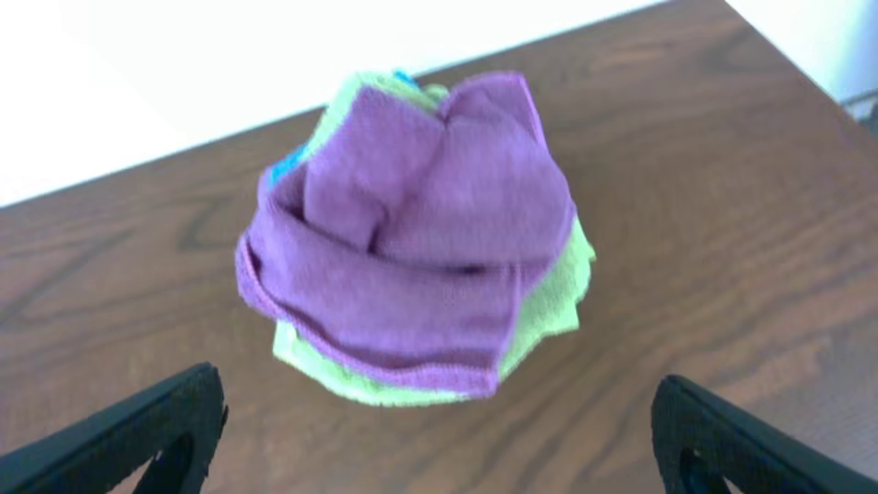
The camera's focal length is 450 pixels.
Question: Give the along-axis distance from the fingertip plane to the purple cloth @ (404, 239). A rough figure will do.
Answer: roughly 12 cm

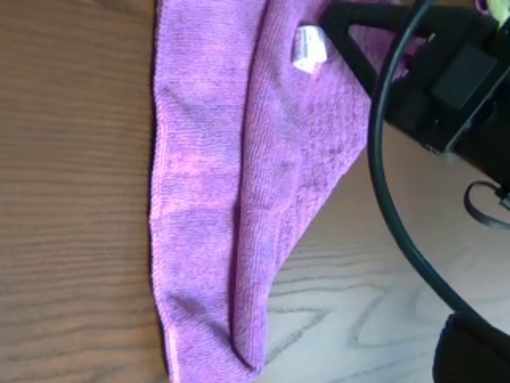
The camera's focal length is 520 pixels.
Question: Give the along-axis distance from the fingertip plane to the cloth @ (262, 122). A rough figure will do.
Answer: roughly 21 cm

